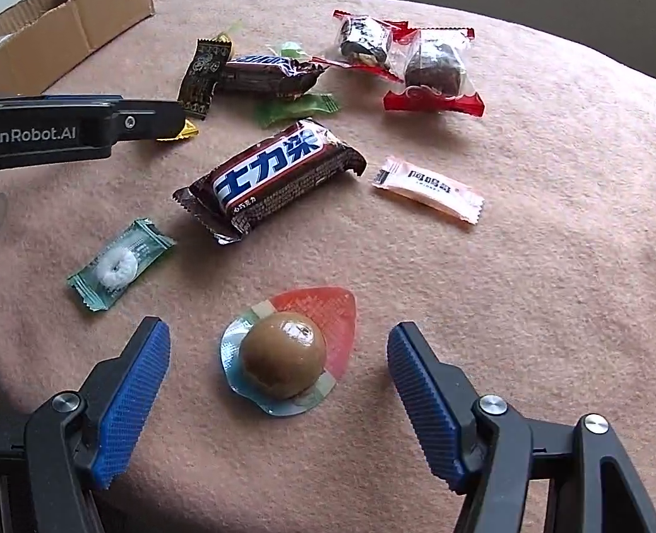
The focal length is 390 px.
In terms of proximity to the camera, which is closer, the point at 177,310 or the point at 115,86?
the point at 177,310

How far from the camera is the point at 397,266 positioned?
15.0cm

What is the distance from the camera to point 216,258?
0.501 ft

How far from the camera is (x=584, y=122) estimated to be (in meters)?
0.208

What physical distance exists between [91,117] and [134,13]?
0.990 feet

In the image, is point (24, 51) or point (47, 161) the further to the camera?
point (24, 51)

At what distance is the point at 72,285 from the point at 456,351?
0.155 metres

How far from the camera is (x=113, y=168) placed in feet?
0.597

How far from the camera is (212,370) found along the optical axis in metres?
0.128

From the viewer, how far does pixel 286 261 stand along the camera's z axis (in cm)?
15.2

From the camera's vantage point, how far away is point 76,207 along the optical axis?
0.167 meters

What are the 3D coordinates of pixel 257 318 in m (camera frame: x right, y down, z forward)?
(-0.025, 0.019, 0.137)

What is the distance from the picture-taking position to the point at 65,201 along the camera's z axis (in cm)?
16.9

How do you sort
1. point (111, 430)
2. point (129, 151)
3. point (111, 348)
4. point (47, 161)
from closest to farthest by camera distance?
point (111, 430)
point (47, 161)
point (111, 348)
point (129, 151)

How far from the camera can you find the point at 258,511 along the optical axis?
10.2 cm

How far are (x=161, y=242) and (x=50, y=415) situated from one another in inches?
3.88

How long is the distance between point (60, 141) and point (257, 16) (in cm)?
26.5

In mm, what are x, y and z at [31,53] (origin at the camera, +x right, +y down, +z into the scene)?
(-234, -168, 209)

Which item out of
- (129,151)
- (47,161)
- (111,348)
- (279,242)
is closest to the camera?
(47,161)

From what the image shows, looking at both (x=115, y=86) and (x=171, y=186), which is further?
(x=115, y=86)

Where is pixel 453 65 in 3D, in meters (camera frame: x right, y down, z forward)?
(0.072, -0.107, 0.185)

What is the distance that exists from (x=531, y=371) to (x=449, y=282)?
0.048 meters

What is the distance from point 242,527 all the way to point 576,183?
21.6 cm
